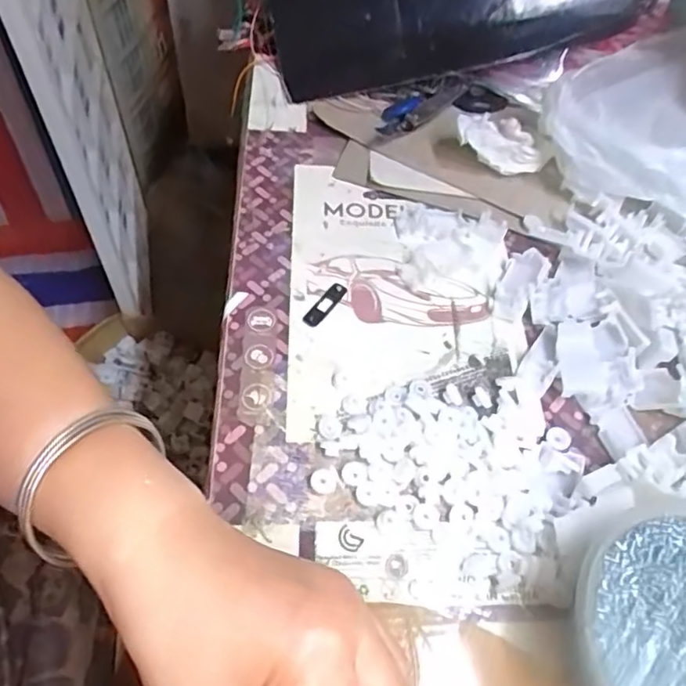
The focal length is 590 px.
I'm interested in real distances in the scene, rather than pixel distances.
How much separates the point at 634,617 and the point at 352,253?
252mm

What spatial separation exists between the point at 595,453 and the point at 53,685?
0.318 m

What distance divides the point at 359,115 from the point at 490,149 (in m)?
0.109

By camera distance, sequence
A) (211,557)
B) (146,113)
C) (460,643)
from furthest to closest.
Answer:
(146,113)
(460,643)
(211,557)

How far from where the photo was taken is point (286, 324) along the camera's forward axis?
13.82 inches

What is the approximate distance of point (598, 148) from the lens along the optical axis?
39.0 centimetres

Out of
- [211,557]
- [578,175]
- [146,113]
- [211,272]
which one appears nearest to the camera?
[211,557]

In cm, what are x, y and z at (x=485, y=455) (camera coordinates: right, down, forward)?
(7.4, 5.9, 30.7)

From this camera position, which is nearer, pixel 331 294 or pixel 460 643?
pixel 460 643

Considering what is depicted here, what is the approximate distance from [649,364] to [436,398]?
5.01 inches

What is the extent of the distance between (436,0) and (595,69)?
0.449ft

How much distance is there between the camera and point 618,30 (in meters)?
0.450

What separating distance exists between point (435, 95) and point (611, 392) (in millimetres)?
270

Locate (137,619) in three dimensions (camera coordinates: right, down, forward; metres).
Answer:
(-0.071, 0.096, 0.203)

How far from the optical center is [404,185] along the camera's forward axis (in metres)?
0.419

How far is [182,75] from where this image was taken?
111.9 centimetres

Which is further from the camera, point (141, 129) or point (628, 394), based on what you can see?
point (141, 129)

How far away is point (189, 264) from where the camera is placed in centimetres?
138.7

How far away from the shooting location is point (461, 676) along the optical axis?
0.259m

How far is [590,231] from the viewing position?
0.382m

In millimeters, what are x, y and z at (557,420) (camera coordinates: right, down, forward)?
(122, 44, 332)

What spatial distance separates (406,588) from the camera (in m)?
0.277
